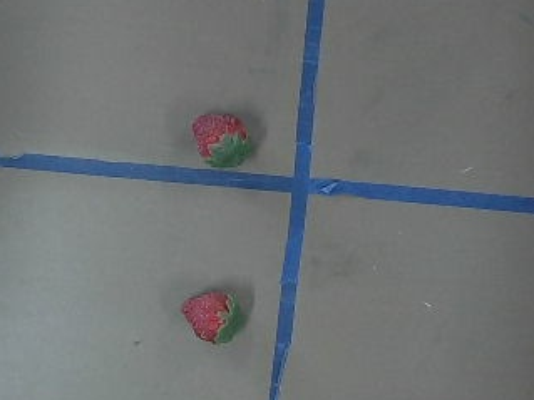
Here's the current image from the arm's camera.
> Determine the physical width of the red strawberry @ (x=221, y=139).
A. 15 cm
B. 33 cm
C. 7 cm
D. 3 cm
D
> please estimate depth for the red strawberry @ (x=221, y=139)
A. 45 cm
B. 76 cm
A
